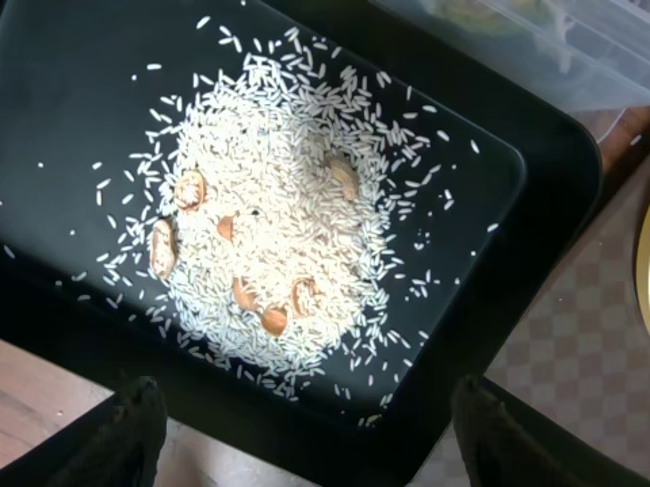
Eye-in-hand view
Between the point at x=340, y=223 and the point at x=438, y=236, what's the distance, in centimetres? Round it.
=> 5
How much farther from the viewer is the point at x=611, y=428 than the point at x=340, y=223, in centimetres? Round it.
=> 4
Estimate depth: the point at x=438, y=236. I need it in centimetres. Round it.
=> 22
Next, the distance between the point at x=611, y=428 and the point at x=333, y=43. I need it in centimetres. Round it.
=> 25
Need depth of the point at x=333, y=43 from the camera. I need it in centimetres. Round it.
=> 20
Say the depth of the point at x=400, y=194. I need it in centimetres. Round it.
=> 21
